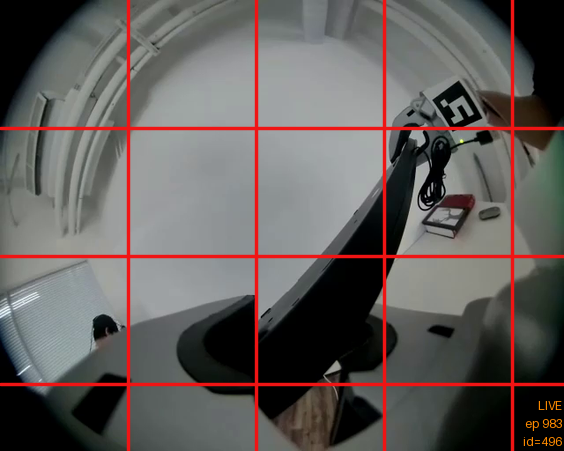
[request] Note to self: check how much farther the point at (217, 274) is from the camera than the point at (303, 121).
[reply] Roughly 6.7 inches
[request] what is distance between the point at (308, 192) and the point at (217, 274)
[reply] Roughly 24.6 inches
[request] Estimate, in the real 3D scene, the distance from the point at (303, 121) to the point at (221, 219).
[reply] Roughly 23.1 inches
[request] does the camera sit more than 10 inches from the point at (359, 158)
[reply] Yes
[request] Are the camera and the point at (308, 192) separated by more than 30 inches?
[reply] No
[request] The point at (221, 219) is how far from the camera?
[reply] Roughly 23.6 inches
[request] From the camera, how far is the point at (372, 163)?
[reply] Roughly 19.3 inches
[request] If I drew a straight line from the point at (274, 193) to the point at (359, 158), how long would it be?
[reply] Roughly 16.0 inches
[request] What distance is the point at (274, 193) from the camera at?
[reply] Roughly 21.8 inches
